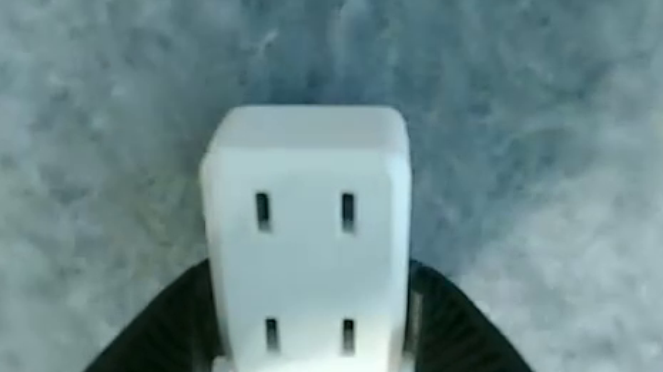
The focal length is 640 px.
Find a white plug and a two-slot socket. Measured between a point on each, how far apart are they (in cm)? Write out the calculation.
White plug: at (304, 181), depth ≈ 9.1 cm
Two-slot socket: at (263, 198), depth ≈ 9.5 cm
Difference across the image ≈ 0.7 cm
Depth difference = 9.5 − 9.1 = 0.4 cm
Straight-line distance = √(difference across the image² + depth difference²) = √(0.7² + 0.4²) = 0.8 cm
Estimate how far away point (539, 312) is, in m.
0.124
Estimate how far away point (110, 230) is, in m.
0.114
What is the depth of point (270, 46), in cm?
10.4
